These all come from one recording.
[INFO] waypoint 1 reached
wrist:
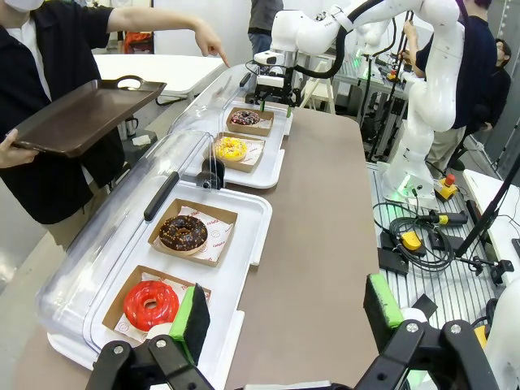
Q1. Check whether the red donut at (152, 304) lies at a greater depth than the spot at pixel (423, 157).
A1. no

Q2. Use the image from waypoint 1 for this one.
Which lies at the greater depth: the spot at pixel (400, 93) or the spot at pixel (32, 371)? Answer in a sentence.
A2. Of the spot at pixel (400, 93) and the spot at pixel (32, 371), the one with the larger depth is the spot at pixel (400, 93).

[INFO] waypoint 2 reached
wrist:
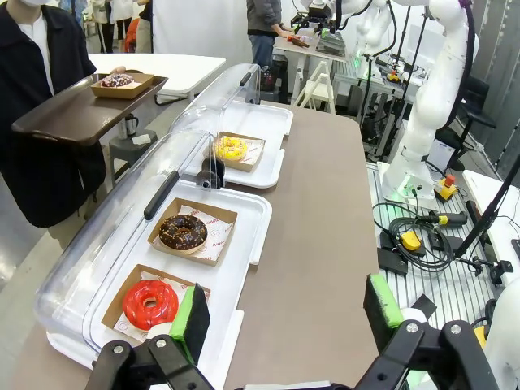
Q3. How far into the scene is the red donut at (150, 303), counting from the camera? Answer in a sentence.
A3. In this image, the depth of the red donut at (150, 303) is roughly 17.3 inches.

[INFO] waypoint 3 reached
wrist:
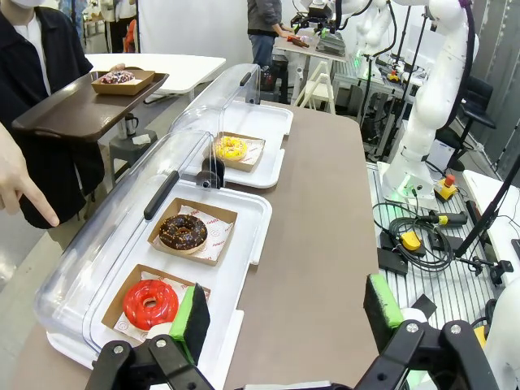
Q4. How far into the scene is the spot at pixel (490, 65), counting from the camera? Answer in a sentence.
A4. The spot at pixel (490, 65) lies at roughly 98.0 inches from the camera.

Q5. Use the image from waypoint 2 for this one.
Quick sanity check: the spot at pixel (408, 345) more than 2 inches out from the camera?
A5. yes

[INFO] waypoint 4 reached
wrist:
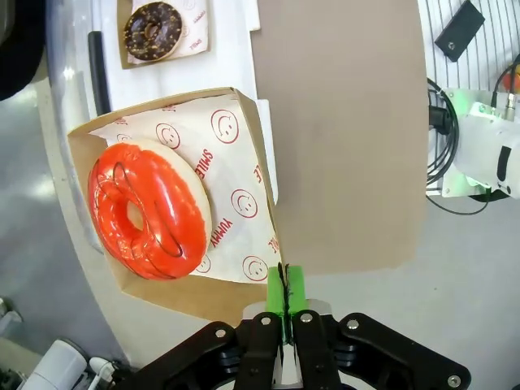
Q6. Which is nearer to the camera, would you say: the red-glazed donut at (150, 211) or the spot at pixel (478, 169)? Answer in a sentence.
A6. Between the red-glazed donut at (150, 211) and the spot at pixel (478, 169), the lens is nearest to the red-glazed donut at (150, 211).

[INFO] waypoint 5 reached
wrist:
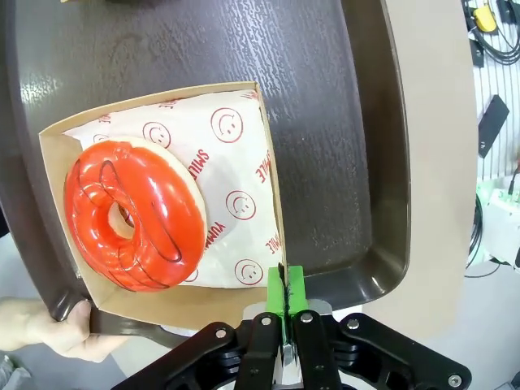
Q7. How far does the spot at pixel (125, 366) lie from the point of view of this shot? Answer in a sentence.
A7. The estimated depth of the spot at pixel (125, 366) from the camera is 69.1 inches.

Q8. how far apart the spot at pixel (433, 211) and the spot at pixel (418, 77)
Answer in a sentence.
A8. Between the spot at pixel (433, 211) and the spot at pixel (418, 77), the distance is 8.7 inches.

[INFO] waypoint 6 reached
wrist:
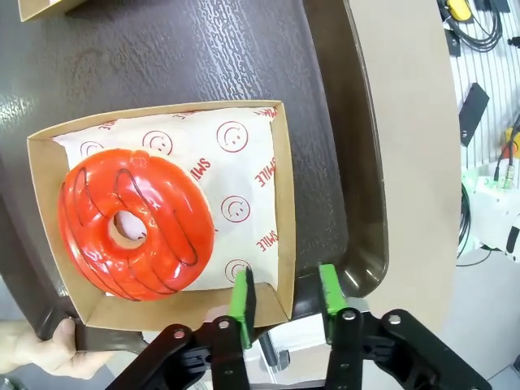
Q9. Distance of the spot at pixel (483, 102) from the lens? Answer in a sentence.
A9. The distance from the camera to the spot at pixel (483, 102) is 20.7 inches.

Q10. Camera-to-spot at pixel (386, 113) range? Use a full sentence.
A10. The camera's distance to the spot at pixel (386, 113) comes out to 15.5 inches.

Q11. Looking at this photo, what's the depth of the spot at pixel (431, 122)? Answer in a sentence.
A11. In this image, the depth of the spot at pixel (431, 122) is roughly 15.9 inches.

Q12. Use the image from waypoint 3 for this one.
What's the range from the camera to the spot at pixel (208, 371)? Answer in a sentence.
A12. The distance between the lens and the spot at pixel (208, 371) is 14.8 inches.

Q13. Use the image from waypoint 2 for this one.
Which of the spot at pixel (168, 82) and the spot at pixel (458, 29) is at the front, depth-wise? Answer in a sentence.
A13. Looking at the spot at pixel (168, 82) and the spot at pixel (458, 29), the camera sits closer to the spot at pixel (458, 29).

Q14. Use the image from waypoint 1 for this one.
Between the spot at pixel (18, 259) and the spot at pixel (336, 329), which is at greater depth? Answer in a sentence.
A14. Between the spot at pixel (18, 259) and the spot at pixel (336, 329), the object deeper in the scene is the spot at pixel (18, 259).

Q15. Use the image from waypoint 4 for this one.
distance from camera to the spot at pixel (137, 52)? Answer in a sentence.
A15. The distance from the camera to the spot at pixel (137, 52) is 14.2 inches.

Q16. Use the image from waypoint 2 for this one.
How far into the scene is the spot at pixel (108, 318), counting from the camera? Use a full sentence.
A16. The camera's distance to the spot at pixel (108, 318) comes out to 15.7 inches.

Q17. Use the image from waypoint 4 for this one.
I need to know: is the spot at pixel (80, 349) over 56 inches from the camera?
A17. yes

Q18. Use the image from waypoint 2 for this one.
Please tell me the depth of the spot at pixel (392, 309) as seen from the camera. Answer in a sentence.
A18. Relative to the camera, the spot at pixel (392, 309) sits at a depth of 4.4 inches.

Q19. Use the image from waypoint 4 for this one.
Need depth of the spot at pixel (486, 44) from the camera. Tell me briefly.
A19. The depth of the spot at pixel (486, 44) is 17.4 inches.

